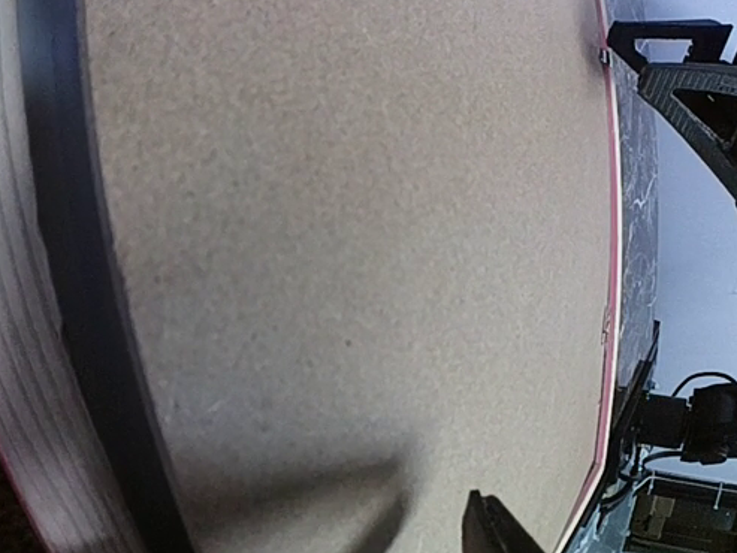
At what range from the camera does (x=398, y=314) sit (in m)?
0.110

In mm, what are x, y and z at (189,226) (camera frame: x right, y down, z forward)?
(-24, -7, 66)

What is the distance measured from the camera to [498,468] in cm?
17.1

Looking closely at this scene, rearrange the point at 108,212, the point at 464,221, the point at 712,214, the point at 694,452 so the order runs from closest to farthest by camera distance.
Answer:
the point at 108,212 → the point at 464,221 → the point at 694,452 → the point at 712,214

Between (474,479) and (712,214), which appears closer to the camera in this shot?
(474,479)

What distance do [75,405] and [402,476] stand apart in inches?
3.13

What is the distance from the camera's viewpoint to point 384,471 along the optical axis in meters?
0.111

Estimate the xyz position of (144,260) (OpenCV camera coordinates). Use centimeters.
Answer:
(-2.9, -0.2, 6.1)

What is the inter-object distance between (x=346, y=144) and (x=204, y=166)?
0.104ft

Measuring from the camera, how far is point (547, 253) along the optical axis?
19.2 centimetres

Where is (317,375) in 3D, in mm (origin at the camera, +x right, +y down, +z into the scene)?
(-9, 18, 90)

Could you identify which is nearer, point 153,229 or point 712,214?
point 153,229

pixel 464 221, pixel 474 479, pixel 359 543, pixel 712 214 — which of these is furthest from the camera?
pixel 712 214

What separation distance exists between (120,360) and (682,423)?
1.984 feet

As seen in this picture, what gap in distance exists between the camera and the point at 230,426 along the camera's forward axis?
74 millimetres

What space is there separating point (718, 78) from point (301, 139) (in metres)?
0.207

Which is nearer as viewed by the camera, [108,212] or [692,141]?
[108,212]

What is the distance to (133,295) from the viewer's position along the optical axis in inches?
2.38

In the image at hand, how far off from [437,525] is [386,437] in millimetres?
48

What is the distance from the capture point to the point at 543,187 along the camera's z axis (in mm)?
184

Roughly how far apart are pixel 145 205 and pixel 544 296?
0.544 ft

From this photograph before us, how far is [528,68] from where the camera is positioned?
0.169 metres

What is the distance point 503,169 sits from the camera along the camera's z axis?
0.153 m
